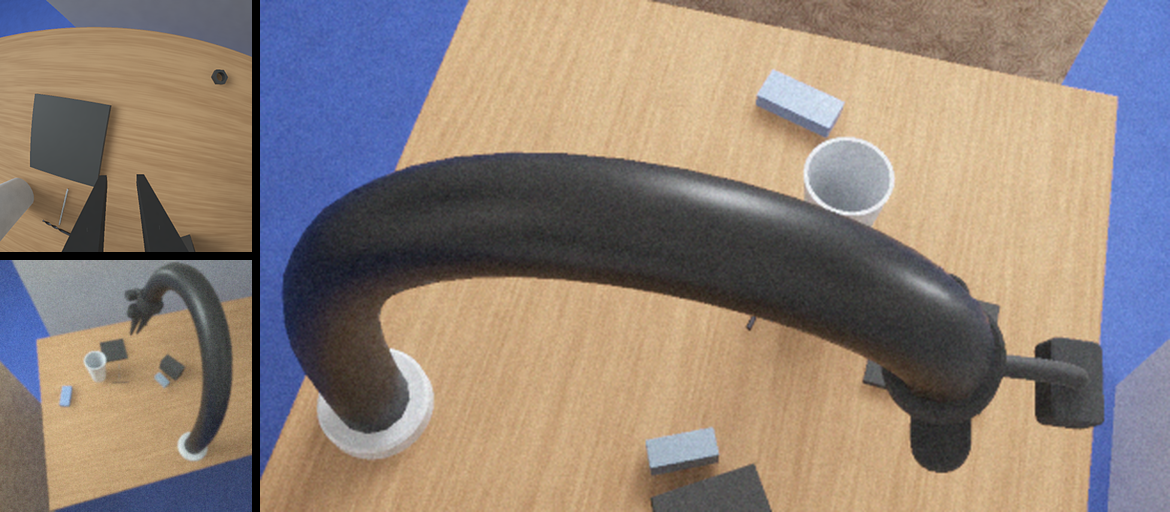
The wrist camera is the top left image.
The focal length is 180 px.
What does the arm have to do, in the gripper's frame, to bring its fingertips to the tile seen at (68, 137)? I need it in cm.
left 6.2 centimetres, up 0.0 centimetres, forward 8.4 centimetres
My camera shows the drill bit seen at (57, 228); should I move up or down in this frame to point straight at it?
down
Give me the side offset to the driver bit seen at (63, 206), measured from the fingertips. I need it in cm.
left 8.4 centimetres
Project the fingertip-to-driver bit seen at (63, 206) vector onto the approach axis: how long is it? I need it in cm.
~7.3 centimetres
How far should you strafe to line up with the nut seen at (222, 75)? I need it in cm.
right 11.4 centimetres
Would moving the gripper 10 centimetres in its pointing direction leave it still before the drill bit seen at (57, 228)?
nope
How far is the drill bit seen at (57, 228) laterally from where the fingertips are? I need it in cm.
left 10.4 centimetres
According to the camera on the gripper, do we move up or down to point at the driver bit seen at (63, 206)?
down
